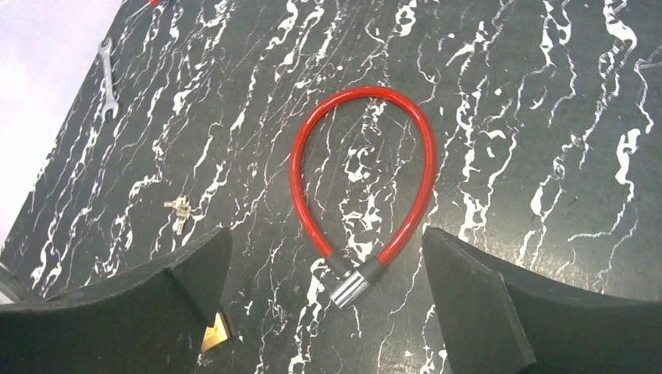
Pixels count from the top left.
Input: Compare the depth of the spot at pixel (616, 132) and the spot at pixel (294, 81); which is closer to the camera?
Output: The spot at pixel (616, 132) is nearer.
Input: nearer the camera? the spot at pixel (78, 167) or the spot at pixel (562, 172)
Output: The nearer one is the spot at pixel (562, 172).
Input: does the spot at pixel (513, 142) exceed 20 cm in distance from the camera
Yes or no?
Output: Yes.
Input: I'm wondering how far the spot at pixel (78, 167) is from the spot at pixel (307, 135). (Unit: centimeters)
Output: It comes to 42.5 cm.
Input: depth from camera for the spot at pixel (307, 135)
(Unit: centimeters)
Output: Somewhere near 41.6 cm.
Input: What's the depth to the spot at pixel (46, 83), in centimeters?
Output: Estimated at 61.7 cm.
Input: dist the spot at pixel (562, 172) to the spot at pixel (294, 81), in centimeters?
Output: Close to 32.4 cm.
